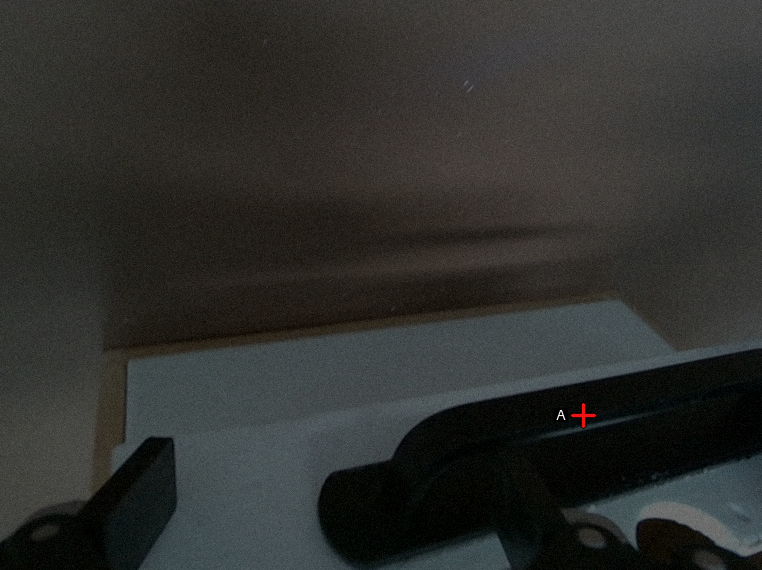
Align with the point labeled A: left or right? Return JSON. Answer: {"answer": "right"}
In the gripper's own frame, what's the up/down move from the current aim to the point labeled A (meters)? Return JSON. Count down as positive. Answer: {"down_m": -0.011}
